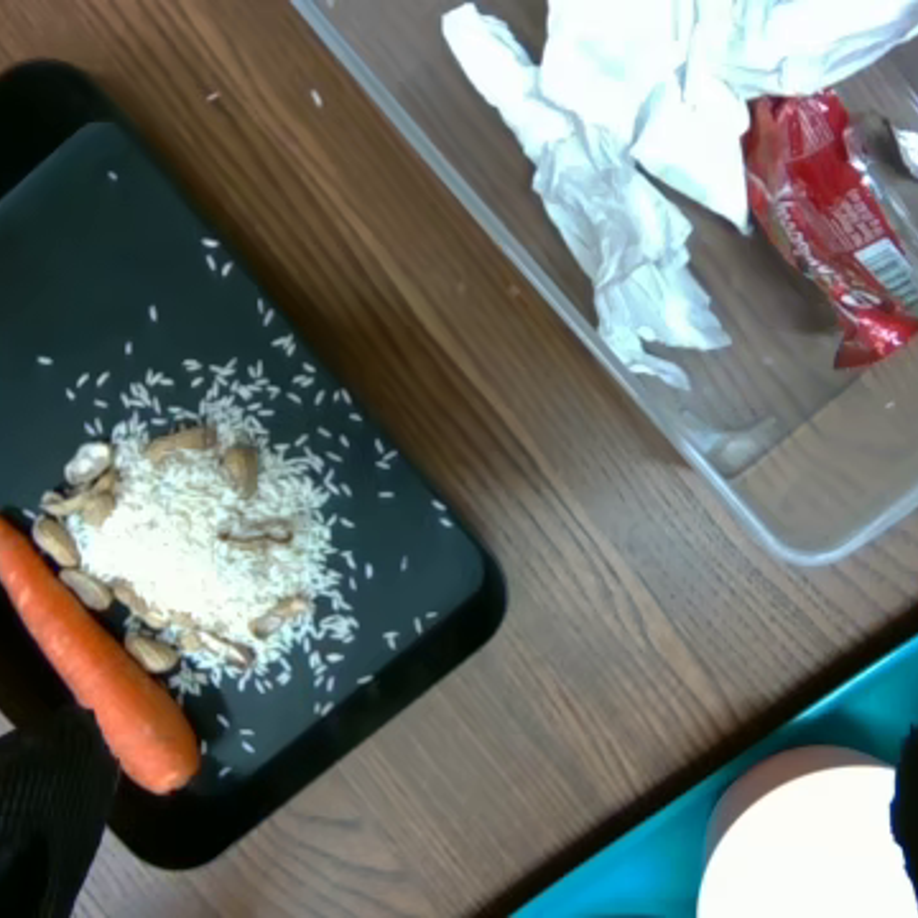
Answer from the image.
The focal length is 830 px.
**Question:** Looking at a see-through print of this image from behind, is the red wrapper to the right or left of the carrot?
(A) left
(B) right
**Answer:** (A)

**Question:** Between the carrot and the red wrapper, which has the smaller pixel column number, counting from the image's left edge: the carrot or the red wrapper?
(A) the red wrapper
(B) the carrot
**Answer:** (B)

